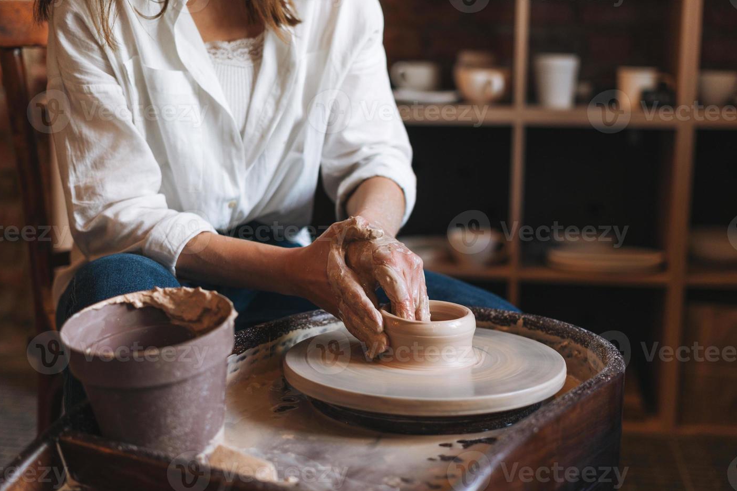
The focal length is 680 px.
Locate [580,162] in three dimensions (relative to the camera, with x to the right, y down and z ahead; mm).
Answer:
(689, -270, 2215)

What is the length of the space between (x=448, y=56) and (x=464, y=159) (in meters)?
0.34

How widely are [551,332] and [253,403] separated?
0.41 m

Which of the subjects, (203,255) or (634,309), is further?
(634,309)

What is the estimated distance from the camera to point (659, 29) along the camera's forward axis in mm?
2095

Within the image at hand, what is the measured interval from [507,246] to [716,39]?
0.90 m

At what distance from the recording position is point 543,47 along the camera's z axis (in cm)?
217

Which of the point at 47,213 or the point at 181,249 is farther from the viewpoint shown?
the point at 47,213

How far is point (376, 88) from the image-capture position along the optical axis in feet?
4.33

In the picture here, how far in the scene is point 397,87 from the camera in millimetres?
2055

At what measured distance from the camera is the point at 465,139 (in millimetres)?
2251

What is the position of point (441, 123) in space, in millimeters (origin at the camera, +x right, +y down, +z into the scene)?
(203, -342, 1899)

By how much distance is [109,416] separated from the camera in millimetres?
626

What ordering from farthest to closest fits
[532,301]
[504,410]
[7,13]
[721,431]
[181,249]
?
[532,301] > [721,431] > [7,13] > [181,249] > [504,410]

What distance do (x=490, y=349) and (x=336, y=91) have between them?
2.08ft

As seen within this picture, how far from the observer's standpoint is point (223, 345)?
0.64 m

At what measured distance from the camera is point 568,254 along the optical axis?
1969mm

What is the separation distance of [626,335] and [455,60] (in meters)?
1.08

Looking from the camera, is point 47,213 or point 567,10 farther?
point 567,10

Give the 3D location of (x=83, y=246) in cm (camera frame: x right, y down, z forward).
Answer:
(-47, 0, 112)

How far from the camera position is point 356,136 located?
131 cm

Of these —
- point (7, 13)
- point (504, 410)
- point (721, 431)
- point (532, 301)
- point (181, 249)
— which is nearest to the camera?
point (504, 410)

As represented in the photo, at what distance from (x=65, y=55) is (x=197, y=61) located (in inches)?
8.0
